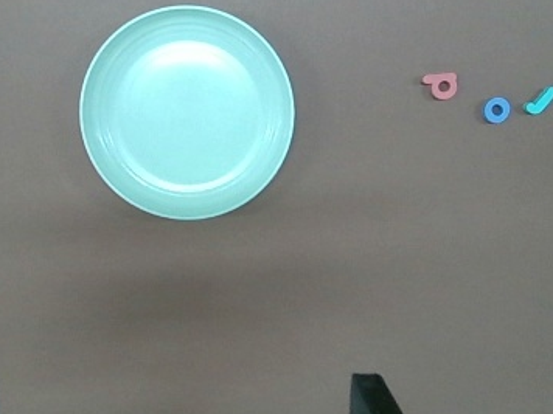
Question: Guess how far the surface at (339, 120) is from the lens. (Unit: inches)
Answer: Its depth is about 23.1 in.

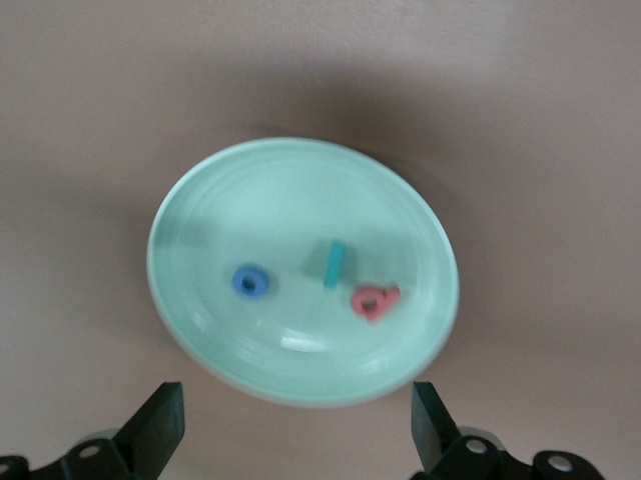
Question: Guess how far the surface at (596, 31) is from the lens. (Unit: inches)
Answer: Its depth is about 7.5 in.

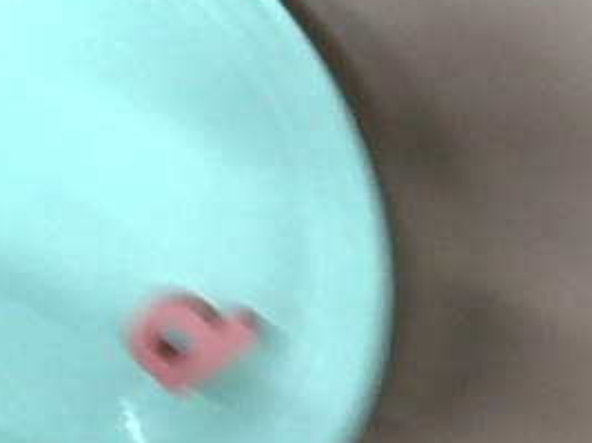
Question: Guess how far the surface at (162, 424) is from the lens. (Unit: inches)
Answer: Its depth is about 9.6 in.

